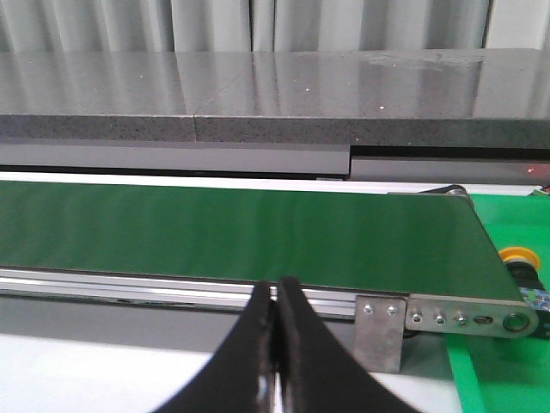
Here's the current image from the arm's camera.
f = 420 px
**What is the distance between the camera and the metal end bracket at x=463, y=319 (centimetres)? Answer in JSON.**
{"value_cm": 27.9}

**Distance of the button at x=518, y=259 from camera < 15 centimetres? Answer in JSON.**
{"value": false}

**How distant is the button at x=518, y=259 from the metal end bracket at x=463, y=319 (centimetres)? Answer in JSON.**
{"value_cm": 13.9}

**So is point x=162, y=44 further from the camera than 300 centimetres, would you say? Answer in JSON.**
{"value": false}

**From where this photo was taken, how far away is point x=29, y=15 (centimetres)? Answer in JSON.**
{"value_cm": 119.9}

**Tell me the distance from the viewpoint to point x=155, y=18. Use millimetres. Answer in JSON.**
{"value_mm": 1117}

